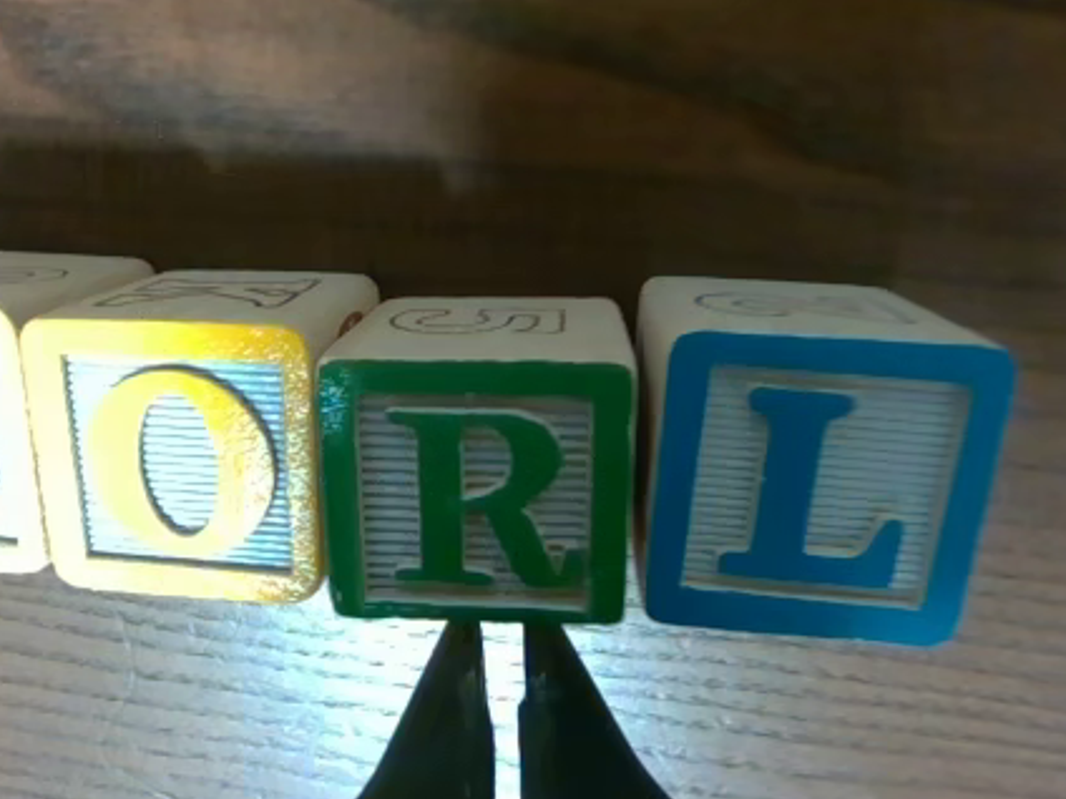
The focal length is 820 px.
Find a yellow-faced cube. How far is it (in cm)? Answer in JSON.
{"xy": [174, 360], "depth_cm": 7.8}
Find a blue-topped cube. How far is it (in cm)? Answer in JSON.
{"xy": [828, 393], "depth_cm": 7.3}
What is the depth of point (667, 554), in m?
0.078
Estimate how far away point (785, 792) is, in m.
0.120
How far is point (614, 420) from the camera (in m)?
0.075
